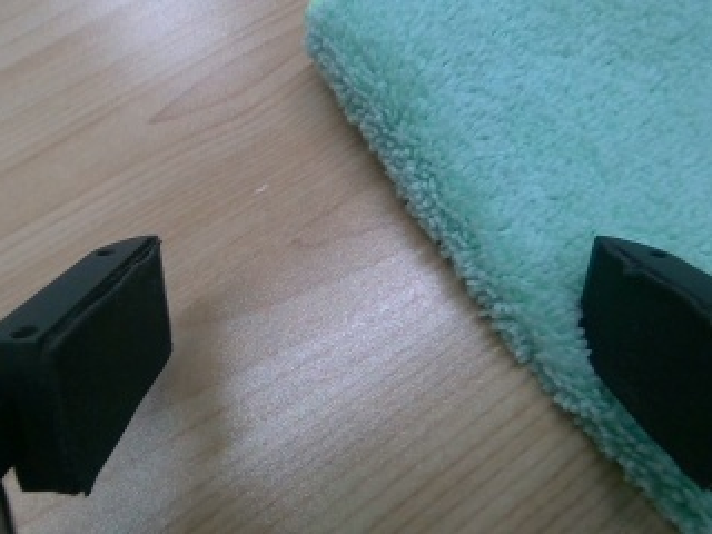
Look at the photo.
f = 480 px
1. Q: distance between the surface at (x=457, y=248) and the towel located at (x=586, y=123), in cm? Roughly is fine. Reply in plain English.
Straight-line distance, the surface at (x=457, y=248) to the towel located at (x=586, y=123): 4 cm.
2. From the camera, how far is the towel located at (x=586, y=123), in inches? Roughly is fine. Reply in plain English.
In this image, the depth of the towel located at (x=586, y=123) is roughly 4 in.
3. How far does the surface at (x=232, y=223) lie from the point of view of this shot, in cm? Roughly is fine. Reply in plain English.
The camera is separated from the surface at (x=232, y=223) by 12 cm.
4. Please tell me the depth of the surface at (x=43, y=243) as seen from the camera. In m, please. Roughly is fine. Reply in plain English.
Measured from the camera, the surface at (x=43, y=243) is 0.11 m away.
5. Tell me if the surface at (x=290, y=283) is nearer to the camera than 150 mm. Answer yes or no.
yes
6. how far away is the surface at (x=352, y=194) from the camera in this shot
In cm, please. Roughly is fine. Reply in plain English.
From the viewpoint of this photo, the surface at (x=352, y=194) is 12 cm away.
